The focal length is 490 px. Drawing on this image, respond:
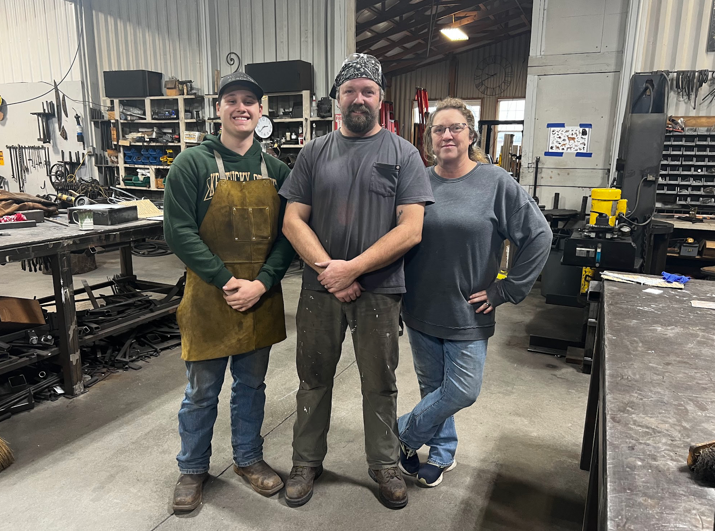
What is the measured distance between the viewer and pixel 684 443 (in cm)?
88

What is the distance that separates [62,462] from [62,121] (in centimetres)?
716

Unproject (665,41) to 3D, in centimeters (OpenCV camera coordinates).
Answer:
(283, -207, 451)

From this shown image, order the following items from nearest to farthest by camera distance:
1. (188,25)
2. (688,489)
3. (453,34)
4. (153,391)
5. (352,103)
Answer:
1. (688,489)
2. (352,103)
3. (153,391)
4. (188,25)
5. (453,34)

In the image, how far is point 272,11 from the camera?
20.7 feet

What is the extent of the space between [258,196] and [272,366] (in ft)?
5.31

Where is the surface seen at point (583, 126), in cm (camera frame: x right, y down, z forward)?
(222, -136, 481)

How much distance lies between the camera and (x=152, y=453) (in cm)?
213

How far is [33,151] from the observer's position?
25.8ft

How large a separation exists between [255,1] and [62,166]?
3940mm

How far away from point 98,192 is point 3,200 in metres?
2.91

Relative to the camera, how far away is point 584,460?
206cm

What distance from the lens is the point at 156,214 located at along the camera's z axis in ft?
10.8

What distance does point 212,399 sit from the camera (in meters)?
1.78

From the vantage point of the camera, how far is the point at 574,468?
2.07m

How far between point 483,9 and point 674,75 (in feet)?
19.9

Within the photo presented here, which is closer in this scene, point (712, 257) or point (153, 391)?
point (153, 391)

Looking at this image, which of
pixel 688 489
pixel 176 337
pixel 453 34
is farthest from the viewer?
pixel 453 34

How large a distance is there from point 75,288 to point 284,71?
3417 millimetres

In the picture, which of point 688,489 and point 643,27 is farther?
point 643,27

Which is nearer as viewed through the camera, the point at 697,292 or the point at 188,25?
the point at 697,292

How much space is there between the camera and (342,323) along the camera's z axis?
5.60ft

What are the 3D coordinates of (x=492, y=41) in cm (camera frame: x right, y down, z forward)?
(335, -555, 1217)
